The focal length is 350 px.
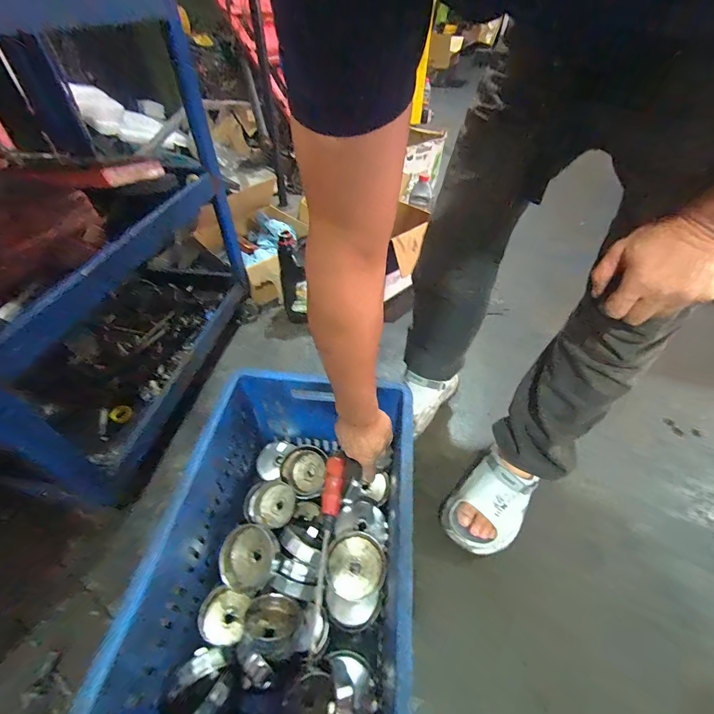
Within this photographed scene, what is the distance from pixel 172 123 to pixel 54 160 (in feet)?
1.634

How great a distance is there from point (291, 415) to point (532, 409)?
46.7cm

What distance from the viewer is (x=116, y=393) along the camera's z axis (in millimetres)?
848

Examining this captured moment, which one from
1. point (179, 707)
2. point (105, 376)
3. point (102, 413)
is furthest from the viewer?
point (105, 376)

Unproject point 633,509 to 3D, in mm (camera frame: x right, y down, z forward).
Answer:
(603, 332, 764)

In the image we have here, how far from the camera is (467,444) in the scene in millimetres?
944

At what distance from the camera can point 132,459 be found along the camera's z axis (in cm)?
75.7

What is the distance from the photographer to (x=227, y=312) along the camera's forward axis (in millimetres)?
1018

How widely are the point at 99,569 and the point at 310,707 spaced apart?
48.4 centimetres

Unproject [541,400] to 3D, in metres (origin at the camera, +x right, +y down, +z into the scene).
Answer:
(0.329, 0.078, 0.623)

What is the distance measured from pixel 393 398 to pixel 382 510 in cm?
22.3

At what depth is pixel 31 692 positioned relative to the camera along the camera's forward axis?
54.8 cm

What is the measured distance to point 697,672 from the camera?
22.84 inches

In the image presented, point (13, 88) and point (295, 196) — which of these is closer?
point (13, 88)

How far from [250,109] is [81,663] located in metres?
2.126

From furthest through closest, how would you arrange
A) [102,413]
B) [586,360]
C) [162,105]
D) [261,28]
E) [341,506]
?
[162,105] → [261,28] → [102,413] → [341,506] → [586,360]

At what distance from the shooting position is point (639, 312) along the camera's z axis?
411 millimetres

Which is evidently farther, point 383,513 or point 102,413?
point 102,413

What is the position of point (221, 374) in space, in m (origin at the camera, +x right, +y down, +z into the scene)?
(-0.387, 0.050, 1.002)

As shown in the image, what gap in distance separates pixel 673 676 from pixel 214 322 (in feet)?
3.902

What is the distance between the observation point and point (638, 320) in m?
0.420

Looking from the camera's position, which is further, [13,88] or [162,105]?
[162,105]

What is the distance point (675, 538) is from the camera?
0.718 meters
